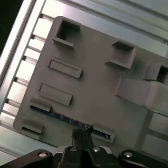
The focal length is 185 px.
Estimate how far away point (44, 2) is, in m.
0.325
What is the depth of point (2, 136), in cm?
31.3
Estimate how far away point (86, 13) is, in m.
0.323
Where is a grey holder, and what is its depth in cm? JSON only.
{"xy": [98, 84], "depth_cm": 31.2}
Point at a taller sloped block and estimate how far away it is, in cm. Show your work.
Location: (147, 94)
Opposite edges: (142, 106), (153, 81)
Apparent size = sqrt((153 - 142)^2 + (106 - 81)^2) = 27 px
True size ≈ 2.7 cm
Distance = focal length * true size / apparent size = 185 * 2.7 / 27 = 18.5 cm
